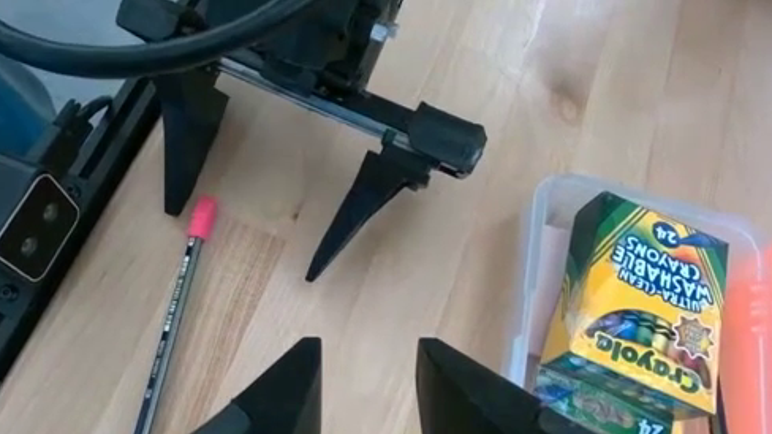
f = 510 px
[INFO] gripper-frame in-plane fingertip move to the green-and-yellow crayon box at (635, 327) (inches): right 6; down 2
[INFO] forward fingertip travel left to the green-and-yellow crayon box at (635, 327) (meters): 0.12
